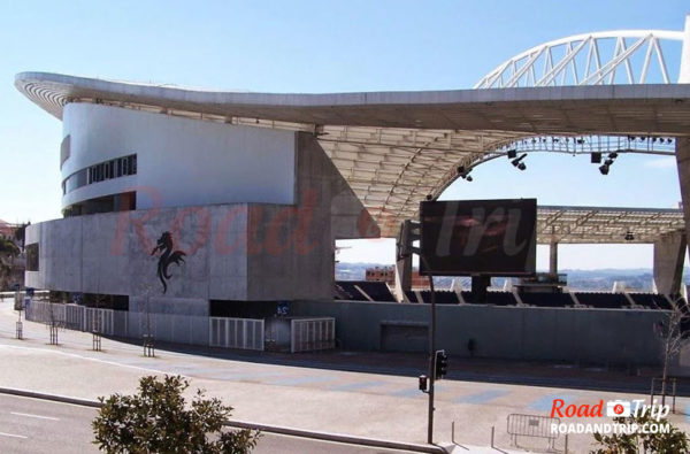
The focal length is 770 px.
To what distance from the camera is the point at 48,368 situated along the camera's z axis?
3741cm

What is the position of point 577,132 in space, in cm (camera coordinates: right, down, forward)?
(1520, -615, 5025)

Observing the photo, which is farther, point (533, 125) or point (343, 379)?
point (533, 125)

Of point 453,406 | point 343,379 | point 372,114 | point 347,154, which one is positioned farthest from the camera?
point 347,154

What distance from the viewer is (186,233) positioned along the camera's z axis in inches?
2069

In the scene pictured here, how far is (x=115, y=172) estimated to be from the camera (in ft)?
202

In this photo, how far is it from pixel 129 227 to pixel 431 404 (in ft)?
127

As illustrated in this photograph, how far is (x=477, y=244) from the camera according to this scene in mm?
50500

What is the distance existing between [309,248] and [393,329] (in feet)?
26.1

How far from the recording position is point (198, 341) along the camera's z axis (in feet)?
170

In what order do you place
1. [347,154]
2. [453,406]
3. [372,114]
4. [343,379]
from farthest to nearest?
[347,154] → [372,114] → [343,379] → [453,406]

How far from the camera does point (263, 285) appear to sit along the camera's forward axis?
49906 mm

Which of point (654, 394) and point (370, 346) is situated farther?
point (370, 346)

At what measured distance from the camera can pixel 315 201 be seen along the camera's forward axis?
51906mm

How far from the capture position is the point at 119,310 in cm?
5891

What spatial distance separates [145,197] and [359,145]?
1717 centimetres

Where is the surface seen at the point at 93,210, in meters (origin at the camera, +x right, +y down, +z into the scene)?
(-22.50, -1.44, 68.94)

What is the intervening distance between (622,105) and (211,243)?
1072 inches

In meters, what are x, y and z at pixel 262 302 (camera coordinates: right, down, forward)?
(-5.88, 5.42, 55.03)

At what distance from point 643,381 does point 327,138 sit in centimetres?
2991

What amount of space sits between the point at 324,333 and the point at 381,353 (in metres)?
4.19

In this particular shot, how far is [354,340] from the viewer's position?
50500 millimetres
